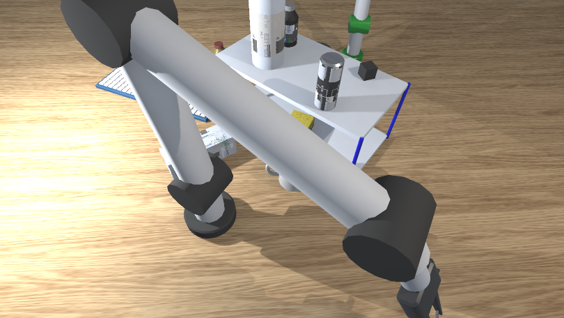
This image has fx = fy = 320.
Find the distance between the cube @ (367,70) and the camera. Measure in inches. 32.6 in
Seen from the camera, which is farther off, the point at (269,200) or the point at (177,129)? the point at (269,200)
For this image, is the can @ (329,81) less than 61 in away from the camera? yep
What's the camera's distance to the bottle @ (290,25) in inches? 35.0 in
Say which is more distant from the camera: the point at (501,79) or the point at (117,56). the point at (501,79)
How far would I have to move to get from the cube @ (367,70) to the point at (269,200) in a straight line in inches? 16.9 in
